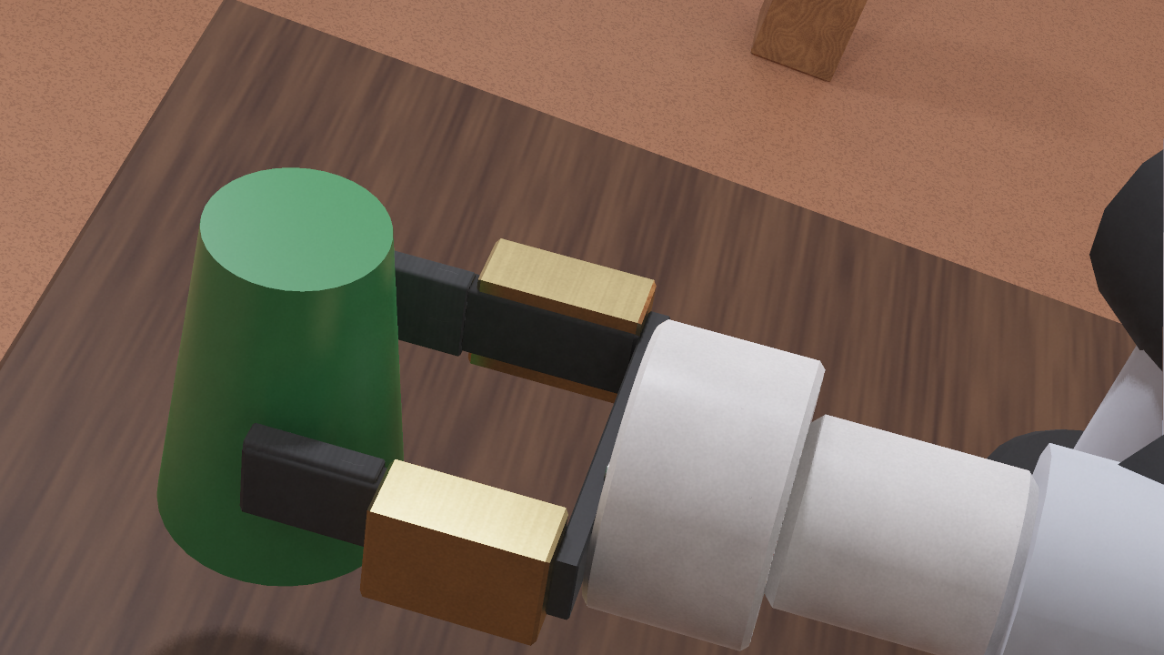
Prompt: What's the 3D distance the surface at (x=559, y=498) to the cup seen at (x=280, y=362)?
Response: 21.1cm

Prompt: Could you estimate how far the surface at (x=457, y=251) is from the camera?
Response: 82.1cm

Prompt: What's the camera's distance to the surface at (x=559, y=498)?
Response: 74.0cm

